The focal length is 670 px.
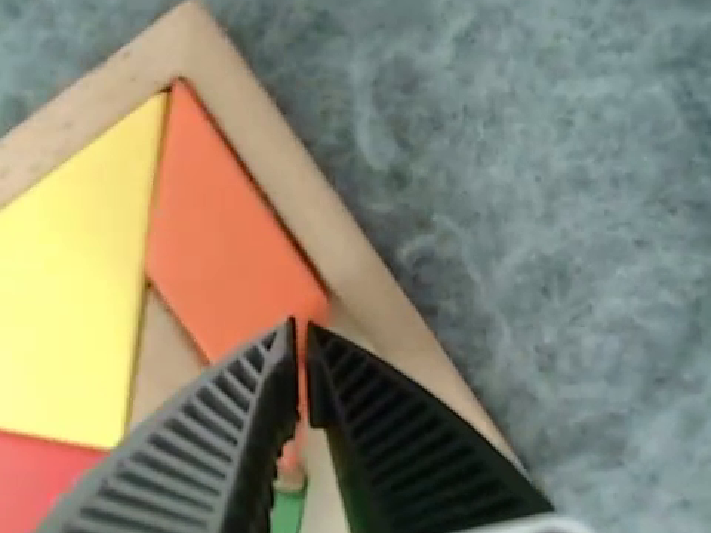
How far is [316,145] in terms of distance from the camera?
0.126 meters

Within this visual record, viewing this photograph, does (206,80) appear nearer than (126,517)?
No

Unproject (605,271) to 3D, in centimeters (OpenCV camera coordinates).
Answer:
(4.8, 0.1, 13.1)

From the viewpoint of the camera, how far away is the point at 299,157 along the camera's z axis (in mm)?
119

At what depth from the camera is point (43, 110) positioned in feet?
0.387

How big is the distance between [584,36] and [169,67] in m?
0.074

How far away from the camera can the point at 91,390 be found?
124 millimetres

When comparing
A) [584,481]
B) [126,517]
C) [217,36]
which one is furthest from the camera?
[584,481]

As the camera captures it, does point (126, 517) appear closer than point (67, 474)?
Yes

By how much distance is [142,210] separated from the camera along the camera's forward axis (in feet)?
0.389

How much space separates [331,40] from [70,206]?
55 mm

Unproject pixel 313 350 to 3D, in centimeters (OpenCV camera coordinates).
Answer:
(-0.7, 1.4, 11.5)

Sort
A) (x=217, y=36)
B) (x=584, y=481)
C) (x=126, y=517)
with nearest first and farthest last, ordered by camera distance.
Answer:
(x=126, y=517) → (x=217, y=36) → (x=584, y=481)

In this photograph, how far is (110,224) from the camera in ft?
0.391

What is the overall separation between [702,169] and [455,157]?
1.81 inches

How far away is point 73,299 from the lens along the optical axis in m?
0.121

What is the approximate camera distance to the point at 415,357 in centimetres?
12.5

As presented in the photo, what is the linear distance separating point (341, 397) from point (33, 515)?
7.0 centimetres

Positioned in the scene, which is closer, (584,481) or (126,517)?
(126,517)

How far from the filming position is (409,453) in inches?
3.62

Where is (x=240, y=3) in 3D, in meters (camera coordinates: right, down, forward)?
(-0.021, -0.048, 0.121)

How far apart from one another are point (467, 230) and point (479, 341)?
0.022m

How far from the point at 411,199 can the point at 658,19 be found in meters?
0.054
